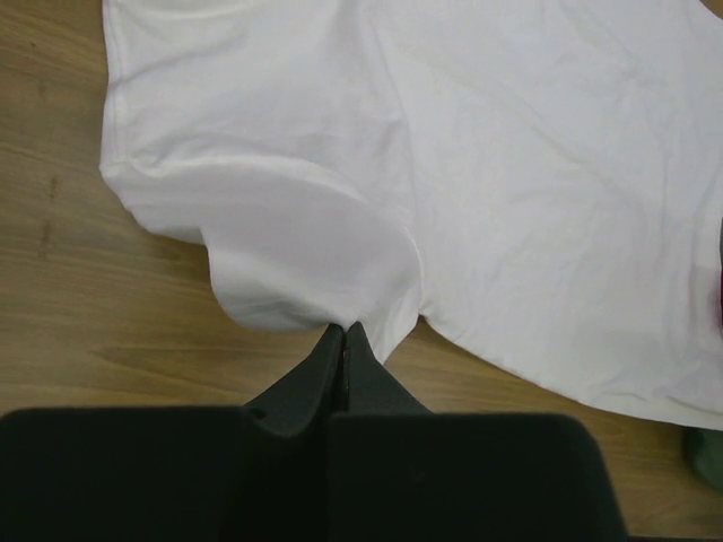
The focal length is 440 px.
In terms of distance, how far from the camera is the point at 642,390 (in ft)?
1.575

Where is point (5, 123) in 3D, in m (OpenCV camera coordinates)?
(-0.215, -0.091, 0.261)

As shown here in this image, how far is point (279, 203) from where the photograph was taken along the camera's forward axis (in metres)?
0.289

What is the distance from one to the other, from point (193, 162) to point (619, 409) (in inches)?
18.58

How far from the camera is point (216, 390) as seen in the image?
31.2 centimetres

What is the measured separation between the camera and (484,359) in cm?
39.7

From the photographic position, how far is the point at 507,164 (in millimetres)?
403

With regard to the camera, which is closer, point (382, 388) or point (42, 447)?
point (42, 447)

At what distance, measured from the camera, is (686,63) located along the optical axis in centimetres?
50.0

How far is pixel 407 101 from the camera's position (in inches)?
14.25

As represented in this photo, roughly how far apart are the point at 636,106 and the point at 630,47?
0.062 m

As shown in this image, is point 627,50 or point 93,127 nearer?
point 93,127

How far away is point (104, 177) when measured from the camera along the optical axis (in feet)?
0.914

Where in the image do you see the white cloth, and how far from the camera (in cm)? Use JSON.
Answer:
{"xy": [508, 169], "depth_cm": 40.4}

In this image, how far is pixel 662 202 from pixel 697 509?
37.1 centimetres

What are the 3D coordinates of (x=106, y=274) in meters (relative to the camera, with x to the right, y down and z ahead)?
(-0.167, -0.001, 0.284)

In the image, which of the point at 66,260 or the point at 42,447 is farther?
the point at 66,260

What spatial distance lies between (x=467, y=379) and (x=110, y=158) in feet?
1.065
